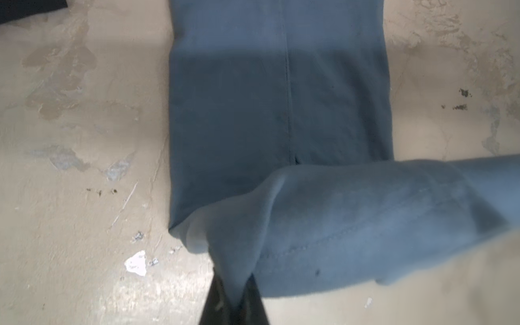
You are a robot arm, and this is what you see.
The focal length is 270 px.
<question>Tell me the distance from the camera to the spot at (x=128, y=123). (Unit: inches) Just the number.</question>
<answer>8.0</answer>
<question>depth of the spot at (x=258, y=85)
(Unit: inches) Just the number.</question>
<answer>9.2</answer>
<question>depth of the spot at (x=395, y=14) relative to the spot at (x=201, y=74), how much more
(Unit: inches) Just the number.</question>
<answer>3.3</answer>
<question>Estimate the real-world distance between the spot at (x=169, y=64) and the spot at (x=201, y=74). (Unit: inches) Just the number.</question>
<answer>1.1</answer>
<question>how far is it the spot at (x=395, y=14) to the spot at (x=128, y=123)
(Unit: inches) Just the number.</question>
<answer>11.8</answer>
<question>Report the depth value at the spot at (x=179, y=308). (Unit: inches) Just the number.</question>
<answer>8.9</answer>
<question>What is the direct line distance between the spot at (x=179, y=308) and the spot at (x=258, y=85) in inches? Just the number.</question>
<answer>7.3</answer>
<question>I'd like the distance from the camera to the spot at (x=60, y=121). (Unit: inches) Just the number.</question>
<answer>7.2</answer>
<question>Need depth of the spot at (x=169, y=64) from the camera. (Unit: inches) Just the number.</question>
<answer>8.3</answer>
